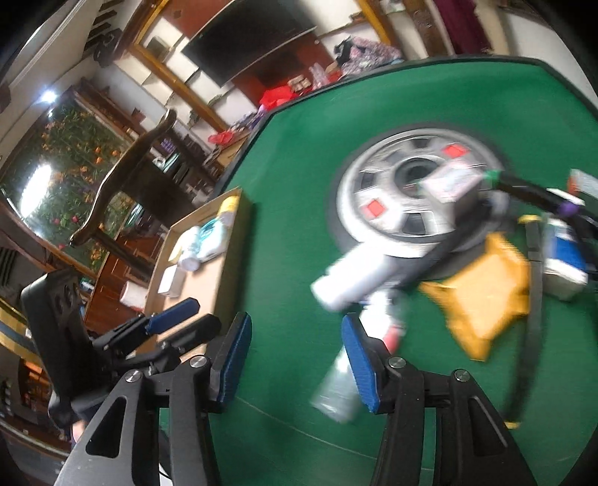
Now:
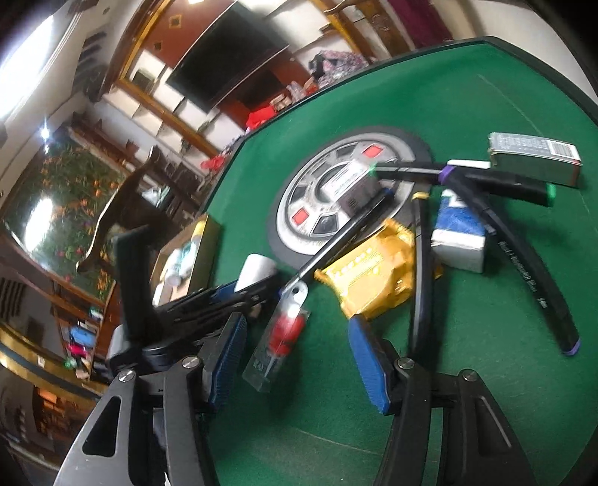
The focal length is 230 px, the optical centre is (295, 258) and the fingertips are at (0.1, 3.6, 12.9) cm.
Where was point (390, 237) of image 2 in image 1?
[502, 256]
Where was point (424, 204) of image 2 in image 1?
[536, 228]
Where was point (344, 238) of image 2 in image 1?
[449, 248]
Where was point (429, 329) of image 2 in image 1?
[537, 355]
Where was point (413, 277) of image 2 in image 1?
[525, 302]
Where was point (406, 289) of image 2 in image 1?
[519, 314]
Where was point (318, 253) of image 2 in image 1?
[416, 260]
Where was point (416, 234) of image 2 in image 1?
[528, 258]
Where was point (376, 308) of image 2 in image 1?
[496, 332]
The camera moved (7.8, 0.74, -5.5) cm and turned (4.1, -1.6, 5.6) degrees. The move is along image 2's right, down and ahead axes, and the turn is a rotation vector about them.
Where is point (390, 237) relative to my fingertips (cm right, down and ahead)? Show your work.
Same point in image 1: (502, 256)
Lens distortion: too large to triangulate
Depth: about 16.1 cm
Right of the camera: about 7.1 cm
Down from the camera: about -1.5 cm
Offset = (right, down, depth) - fingertips = (7.1, -1.5, 16.1) - (0.1, 3.6, 12.9) = (7.0, -5.1, 3.2) cm
Between the fingers? no
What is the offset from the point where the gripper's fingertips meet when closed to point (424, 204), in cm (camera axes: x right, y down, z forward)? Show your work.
Same point in image 1: (536, 228)
Lens distortion: too large to triangulate
Depth: about 14.4 cm
Right of the camera: about 9.3 cm
Down from the camera: about -3.8 cm
Offset = (right, down, depth) - fingertips = (9.3, -3.8, 14.4) - (0.1, 3.6, 12.9) = (9.2, -7.4, 1.5) cm
Between the fingers? no
